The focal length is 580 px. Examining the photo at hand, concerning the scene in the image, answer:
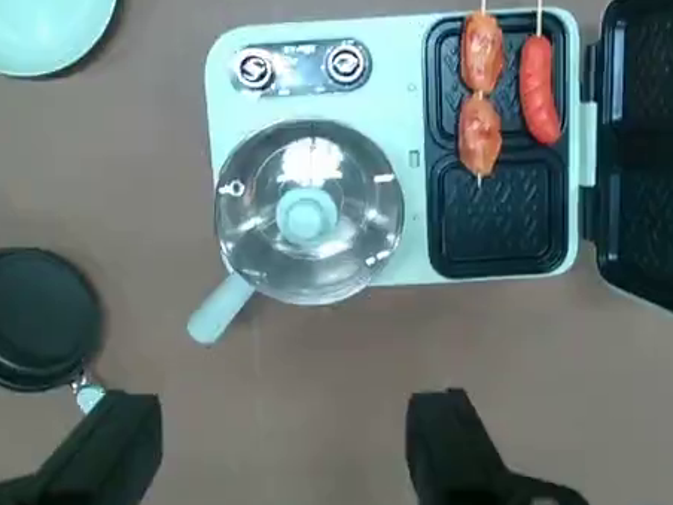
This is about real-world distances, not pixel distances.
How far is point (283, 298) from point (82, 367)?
29.8 centimetres

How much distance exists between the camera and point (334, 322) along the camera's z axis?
64.4cm

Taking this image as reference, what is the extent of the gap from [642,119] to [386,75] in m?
0.22

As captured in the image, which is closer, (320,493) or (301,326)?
(301,326)

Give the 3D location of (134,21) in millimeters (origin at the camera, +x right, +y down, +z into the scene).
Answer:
(-209, -239, 576)

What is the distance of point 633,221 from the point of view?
1.626 feet

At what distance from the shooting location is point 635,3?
46.2cm

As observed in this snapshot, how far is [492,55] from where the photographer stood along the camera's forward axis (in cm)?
51.5

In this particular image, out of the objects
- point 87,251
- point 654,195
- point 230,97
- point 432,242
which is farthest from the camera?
point 87,251

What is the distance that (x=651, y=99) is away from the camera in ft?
1.50

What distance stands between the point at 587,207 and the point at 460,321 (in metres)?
0.18

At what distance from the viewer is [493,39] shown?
51.2 centimetres

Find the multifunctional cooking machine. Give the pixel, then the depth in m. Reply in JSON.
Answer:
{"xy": [396, 148], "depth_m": 0.553}

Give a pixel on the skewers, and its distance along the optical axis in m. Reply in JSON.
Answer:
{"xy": [539, 88], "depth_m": 0.521}

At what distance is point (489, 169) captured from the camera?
1.776 ft

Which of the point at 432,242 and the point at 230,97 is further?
the point at 432,242

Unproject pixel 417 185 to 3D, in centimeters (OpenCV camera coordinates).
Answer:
(7.9, -6.6, 56.3)

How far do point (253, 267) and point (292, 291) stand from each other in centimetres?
3.9

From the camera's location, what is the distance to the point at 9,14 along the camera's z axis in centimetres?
56.9
